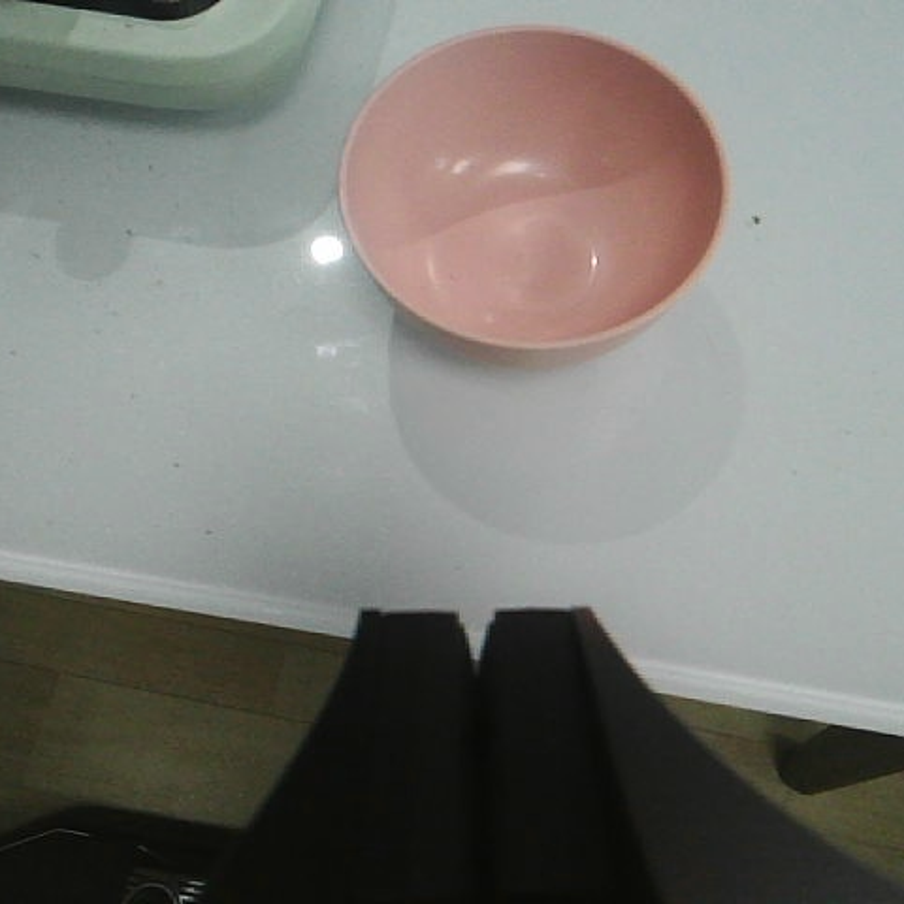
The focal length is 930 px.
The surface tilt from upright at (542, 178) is 85°.
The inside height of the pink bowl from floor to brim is 0.05 m.
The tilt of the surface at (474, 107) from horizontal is 61°.
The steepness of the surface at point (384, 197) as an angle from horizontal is 58°.
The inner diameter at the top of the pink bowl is 0.13 m.
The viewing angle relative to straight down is 21°.
